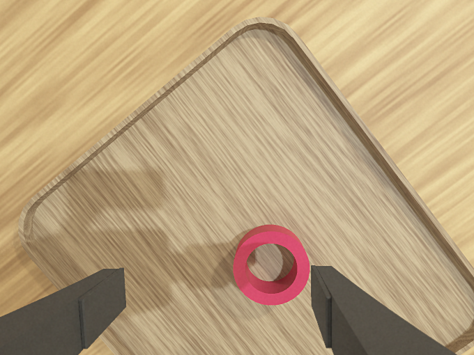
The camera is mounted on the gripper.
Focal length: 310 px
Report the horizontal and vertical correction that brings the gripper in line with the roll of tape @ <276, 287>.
2.8 centimetres right / 2.9 centimetres down
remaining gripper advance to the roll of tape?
6.7 centimetres
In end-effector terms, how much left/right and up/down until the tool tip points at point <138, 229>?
6.4 centimetres left / 0.7 centimetres up
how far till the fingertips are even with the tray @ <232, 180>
7.7 centimetres
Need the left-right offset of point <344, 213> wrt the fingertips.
7.3 centimetres right
